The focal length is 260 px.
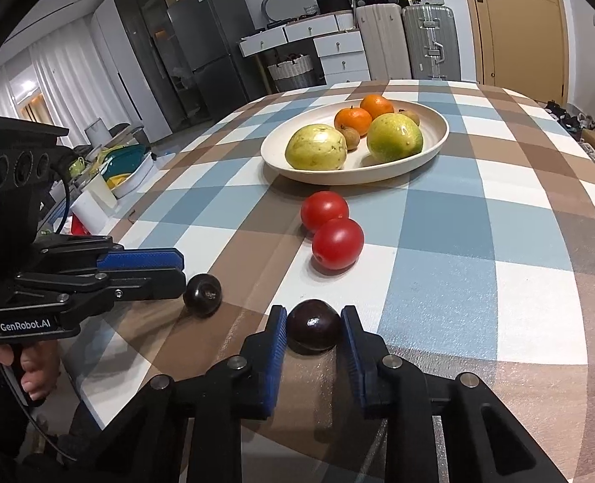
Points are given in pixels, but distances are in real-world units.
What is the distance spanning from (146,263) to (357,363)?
135 millimetres

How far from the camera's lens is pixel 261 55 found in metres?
1.738

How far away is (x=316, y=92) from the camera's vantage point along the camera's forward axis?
1.667 feet

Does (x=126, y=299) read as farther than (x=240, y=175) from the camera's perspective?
No

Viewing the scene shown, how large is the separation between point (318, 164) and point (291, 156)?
26 millimetres

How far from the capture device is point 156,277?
0.126 meters

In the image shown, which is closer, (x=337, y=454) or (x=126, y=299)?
(x=337, y=454)

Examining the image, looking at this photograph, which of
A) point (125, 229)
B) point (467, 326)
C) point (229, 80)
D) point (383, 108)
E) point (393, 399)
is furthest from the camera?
point (229, 80)

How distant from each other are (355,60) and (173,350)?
1.947 m

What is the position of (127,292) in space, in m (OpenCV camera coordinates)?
(-0.088, 0.025, 0.111)

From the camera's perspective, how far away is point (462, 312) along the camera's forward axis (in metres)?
0.112

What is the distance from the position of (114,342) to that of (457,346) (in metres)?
0.246

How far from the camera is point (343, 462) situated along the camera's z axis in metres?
0.081

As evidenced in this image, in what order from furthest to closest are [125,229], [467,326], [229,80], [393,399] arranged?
1. [229,80]
2. [125,229]
3. [467,326]
4. [393,399]

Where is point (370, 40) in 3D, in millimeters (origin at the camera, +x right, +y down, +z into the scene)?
(462, -1363, 1294)

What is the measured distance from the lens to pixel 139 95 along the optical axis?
2.444 metres

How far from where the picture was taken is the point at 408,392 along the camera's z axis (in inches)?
2.37

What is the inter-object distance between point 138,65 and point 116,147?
8.112ft

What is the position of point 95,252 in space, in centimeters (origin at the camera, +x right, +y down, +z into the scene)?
(-13.9, 0.6, 13.8)

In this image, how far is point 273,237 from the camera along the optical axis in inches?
7.72

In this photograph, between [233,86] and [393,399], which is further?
[233,86]

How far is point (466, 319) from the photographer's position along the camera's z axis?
4.29 inches

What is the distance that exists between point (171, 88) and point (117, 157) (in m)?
2.247
